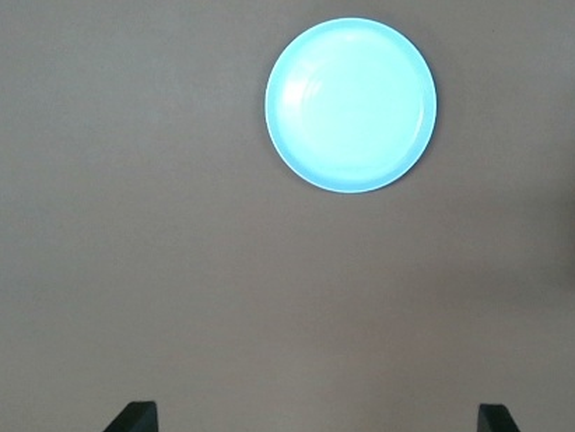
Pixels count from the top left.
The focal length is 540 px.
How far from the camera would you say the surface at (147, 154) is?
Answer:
It's about 0.646 m away.
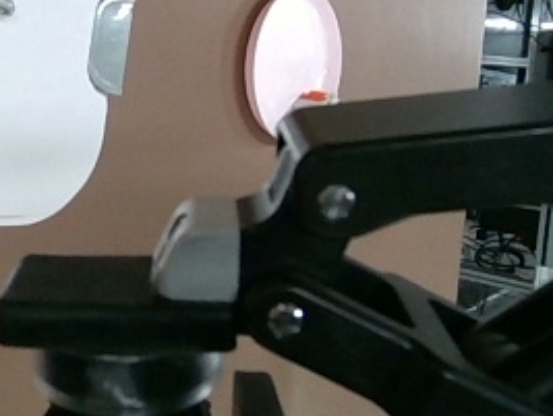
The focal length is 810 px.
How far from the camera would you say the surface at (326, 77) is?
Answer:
It's about 0.996 m away.
